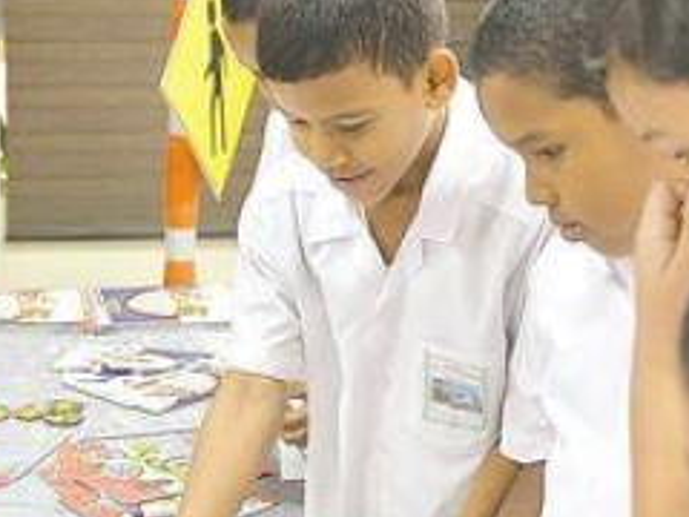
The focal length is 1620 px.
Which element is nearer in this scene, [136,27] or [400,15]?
[400,15]

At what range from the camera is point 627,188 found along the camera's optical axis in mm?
1343

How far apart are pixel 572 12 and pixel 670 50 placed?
330mm

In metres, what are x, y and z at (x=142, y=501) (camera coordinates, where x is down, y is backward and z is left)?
(0.30, -1.98, 0.25)

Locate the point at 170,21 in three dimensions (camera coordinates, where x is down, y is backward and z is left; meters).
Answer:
(-0.70, -4.80, 0.51)

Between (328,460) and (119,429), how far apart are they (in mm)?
561

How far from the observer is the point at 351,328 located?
175 cm

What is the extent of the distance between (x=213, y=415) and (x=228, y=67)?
1.24 meters

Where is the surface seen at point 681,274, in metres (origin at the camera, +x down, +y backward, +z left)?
(0.01, -1.05, -0.21)

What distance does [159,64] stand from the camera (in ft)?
16.1

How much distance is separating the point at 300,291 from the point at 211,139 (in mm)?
1109

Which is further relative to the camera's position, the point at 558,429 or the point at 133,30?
the point at 133,30

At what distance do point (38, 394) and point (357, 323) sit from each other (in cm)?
83

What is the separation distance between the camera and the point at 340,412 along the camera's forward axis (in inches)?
69.9

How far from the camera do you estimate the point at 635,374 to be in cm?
104

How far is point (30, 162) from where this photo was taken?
4.87 meters

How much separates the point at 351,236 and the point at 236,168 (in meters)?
3.30

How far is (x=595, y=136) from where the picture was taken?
1347 mm

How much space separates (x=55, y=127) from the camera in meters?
4.86

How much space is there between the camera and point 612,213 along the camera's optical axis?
1.35 meters
